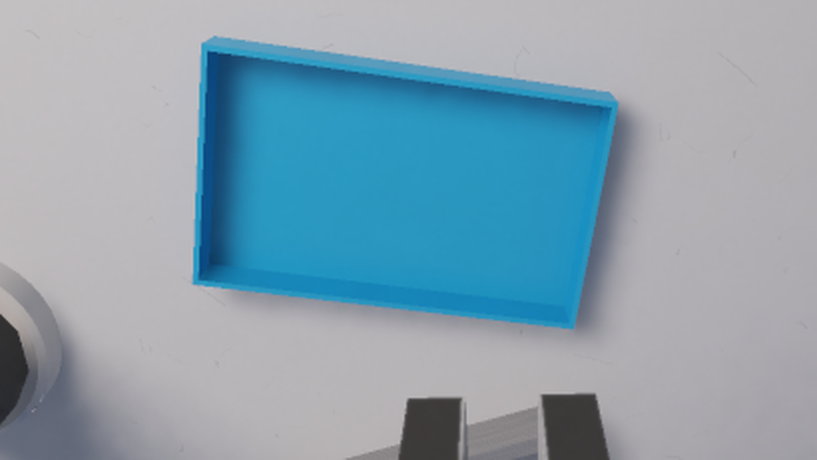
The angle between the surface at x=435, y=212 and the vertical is 90 deg.
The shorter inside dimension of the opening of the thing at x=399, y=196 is 3.9 in.
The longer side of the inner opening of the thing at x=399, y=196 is 6.5 in.
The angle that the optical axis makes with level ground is 70 deg.
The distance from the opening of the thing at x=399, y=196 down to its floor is 0.8 in.
